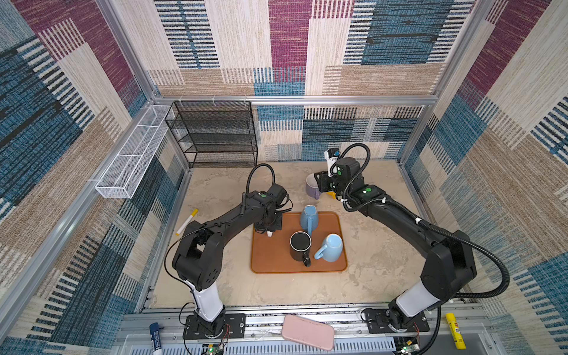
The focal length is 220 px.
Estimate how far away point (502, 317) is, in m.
0.71
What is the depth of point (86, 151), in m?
0.65
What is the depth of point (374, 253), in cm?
91.0
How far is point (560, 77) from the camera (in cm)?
53.3
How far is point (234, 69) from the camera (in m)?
0.88
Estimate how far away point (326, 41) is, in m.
0.80
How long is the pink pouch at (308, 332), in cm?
17.2
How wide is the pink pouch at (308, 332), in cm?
6.9
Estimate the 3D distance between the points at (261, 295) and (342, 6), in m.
1.02
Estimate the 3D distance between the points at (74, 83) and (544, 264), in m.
1.33
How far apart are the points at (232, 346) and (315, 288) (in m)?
0.33
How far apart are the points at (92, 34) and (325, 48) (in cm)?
73.9
